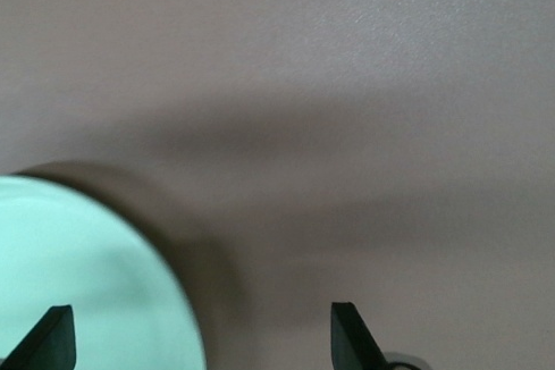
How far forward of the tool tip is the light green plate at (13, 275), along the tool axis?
3.2in

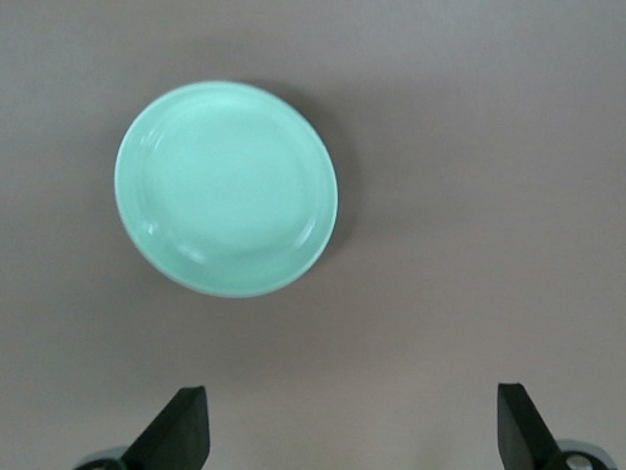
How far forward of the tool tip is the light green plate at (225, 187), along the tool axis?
11.9in

